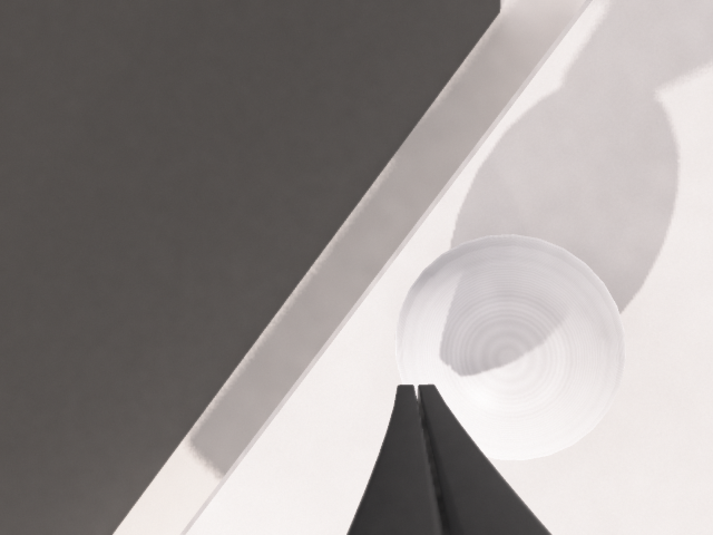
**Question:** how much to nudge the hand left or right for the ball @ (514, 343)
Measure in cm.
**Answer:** 2.1 centimetres to the right to line up with the ball @ (514, 343).

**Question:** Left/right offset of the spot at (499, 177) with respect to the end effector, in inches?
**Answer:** Approximately 1.3 inches to the right.

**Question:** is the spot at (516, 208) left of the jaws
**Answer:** No

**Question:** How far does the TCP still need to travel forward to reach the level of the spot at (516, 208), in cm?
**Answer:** 7.4 centimetres.

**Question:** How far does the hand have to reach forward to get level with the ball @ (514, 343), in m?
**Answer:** 0.010 metres forward.

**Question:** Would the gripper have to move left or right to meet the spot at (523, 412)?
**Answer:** I'm going with right.

